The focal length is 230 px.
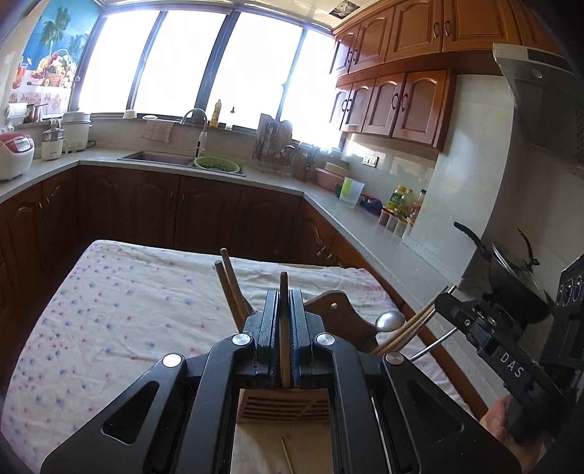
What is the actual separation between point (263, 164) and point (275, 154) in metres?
0.117

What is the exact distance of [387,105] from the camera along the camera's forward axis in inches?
39.14

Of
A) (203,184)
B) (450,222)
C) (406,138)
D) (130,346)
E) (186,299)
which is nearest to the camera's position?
(130,346)

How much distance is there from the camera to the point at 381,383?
0.060 m

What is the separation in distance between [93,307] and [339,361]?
1.330 feet

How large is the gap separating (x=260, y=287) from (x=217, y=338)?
0.555 ft

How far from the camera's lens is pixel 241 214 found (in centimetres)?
129.5

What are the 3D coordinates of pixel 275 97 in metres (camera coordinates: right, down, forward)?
(-0.051, -1.213, 1.654)

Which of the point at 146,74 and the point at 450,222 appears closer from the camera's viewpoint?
the point at 450,222

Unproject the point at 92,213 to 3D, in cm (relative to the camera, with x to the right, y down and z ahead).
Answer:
(-117.4, -16.2, 103.1)

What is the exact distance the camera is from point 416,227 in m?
0.871

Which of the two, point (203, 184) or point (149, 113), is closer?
point (203, 184)

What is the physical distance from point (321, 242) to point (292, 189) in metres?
0.423

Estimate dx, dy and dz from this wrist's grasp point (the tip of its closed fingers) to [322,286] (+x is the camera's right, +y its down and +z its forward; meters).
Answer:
(0.100, 0.079, 0.405)

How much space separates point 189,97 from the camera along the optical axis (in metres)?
1.493

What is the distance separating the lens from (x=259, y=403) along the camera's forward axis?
177 mm

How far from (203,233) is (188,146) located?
727 mm

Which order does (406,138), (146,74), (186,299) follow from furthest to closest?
(146,74), (406,138), (186,299)

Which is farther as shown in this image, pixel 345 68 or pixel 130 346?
pixel 345 68

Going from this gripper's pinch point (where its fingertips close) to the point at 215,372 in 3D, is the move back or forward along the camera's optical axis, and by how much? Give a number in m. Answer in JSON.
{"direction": "back", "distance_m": 0.069}

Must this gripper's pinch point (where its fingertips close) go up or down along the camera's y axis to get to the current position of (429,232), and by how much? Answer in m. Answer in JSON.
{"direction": "up", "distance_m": 0.064}

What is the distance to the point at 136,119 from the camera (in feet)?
4.267

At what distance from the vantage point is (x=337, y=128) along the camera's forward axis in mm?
1519

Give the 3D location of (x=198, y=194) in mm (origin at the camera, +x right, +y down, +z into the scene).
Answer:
(-460, -250, 1178)

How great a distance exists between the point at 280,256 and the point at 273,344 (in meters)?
1.415

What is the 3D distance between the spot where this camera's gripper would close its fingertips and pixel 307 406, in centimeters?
15.2

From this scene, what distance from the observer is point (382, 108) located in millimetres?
1046
